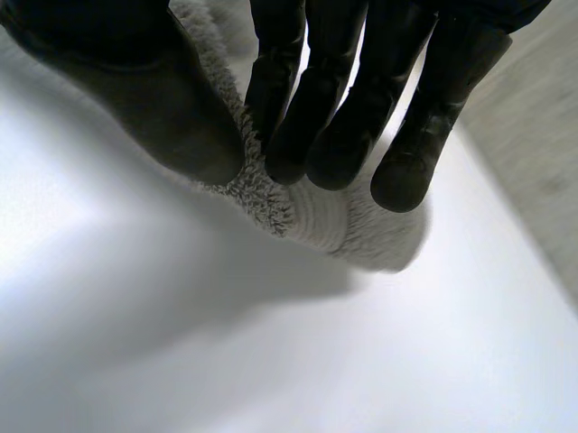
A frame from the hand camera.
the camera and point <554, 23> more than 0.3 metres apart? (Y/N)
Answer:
Y
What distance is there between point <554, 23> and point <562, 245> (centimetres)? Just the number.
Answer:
34.1
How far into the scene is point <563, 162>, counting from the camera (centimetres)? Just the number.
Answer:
54.7
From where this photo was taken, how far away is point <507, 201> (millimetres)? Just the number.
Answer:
611
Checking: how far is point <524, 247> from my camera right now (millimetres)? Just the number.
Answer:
575
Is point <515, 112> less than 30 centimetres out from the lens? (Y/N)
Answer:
N
